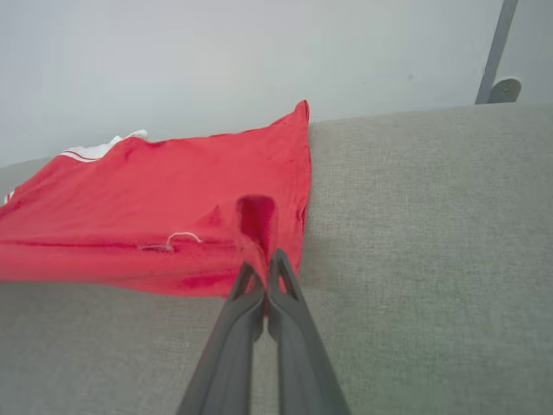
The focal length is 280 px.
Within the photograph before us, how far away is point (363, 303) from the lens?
192mm

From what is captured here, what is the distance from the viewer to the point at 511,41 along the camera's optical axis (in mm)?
402

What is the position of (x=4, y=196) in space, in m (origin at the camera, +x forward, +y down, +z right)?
(0.420, -0.018, -0.431)

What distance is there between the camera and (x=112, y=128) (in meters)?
0.59

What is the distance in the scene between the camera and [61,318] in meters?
0.24

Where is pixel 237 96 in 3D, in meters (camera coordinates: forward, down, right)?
(0.492, -0.193, -0.069)

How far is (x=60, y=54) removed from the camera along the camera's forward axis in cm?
46.8

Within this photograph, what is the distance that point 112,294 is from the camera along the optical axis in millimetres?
242

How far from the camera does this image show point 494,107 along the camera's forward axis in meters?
0.29

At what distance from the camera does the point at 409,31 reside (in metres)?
0.38

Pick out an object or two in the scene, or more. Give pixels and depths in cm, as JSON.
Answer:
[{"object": "thin metal post", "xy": [495, 51], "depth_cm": 40.5}]

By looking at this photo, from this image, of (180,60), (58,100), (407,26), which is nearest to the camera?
(407,26)

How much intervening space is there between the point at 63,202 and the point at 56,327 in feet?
0.53

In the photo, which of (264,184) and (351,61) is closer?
(264,184)

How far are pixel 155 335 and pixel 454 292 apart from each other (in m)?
0.21

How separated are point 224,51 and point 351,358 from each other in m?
0.44

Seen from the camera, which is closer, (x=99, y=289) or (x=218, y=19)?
(x=99, y=289)

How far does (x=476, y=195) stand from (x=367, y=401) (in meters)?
0.17
